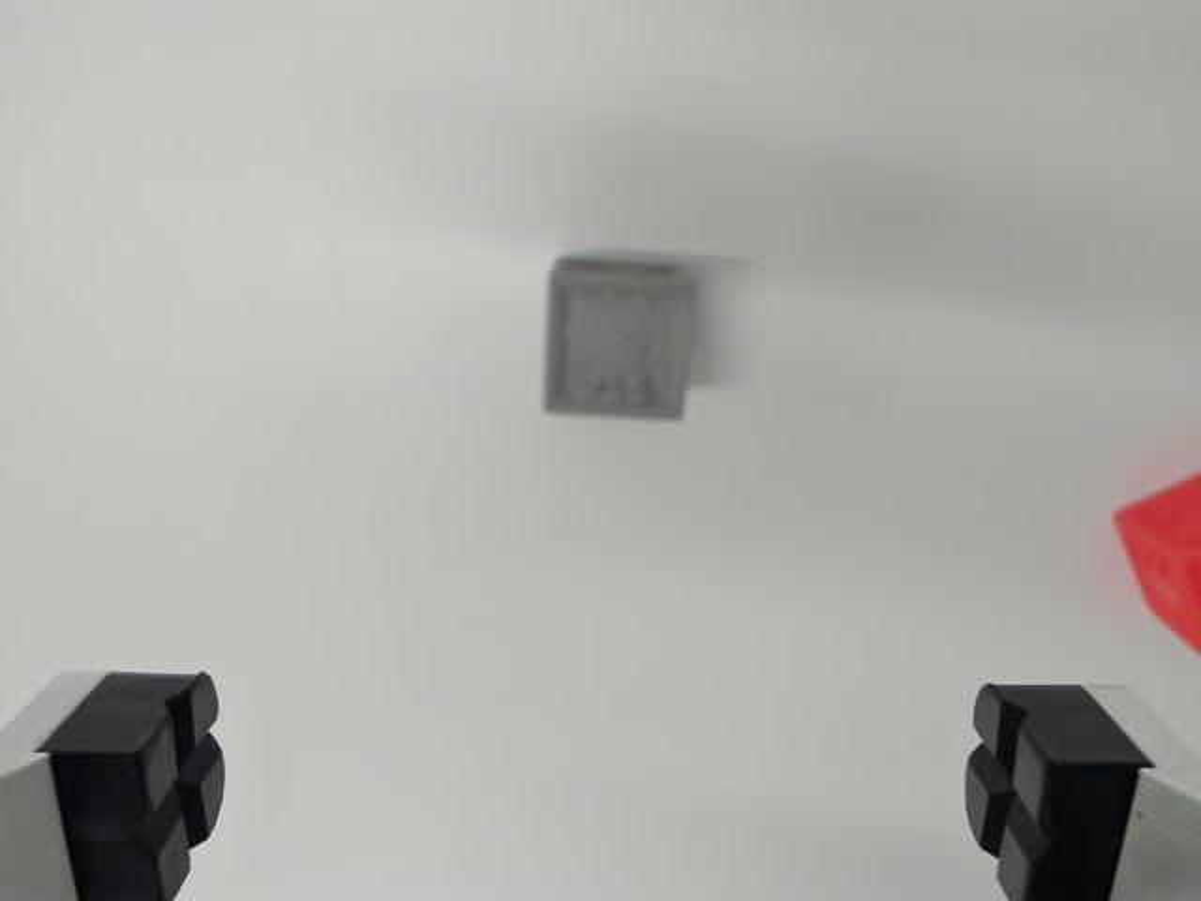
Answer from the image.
If tape were laid horizontally from the left edge of the picture, which would it reach using less tape, the red cube at pixel (x=1160, y=526) or the grey cube at pixel (x=620, y=310)?
the grey cube
Turning the picture a quarter turn counterclockwise, is the red cube at pixel (x=1160, y=526) then above or below the grey cube at pixel (x=620, y=310)?
above
